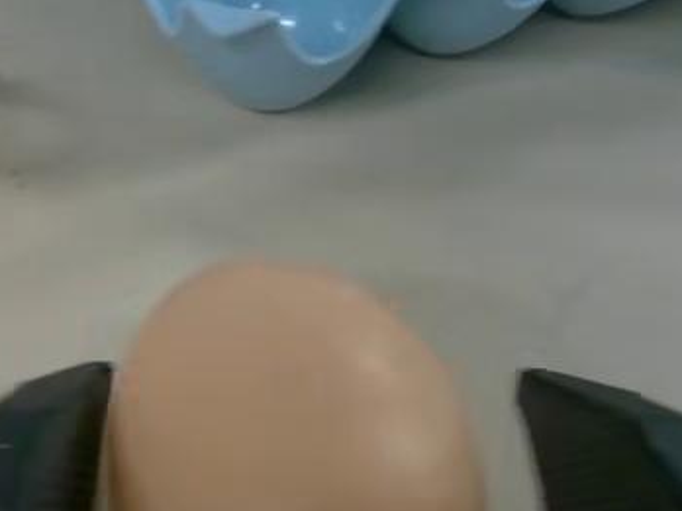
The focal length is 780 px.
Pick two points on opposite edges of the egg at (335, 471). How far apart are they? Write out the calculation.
Physical size ≈ 4.1 cm
Edges: (113, 500), (476, 454)
Size in the image = √((476 - 113)² + (500 - 454)²) = 366 px
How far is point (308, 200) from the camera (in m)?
0.148
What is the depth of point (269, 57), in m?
0.138
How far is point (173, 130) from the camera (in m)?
0.162
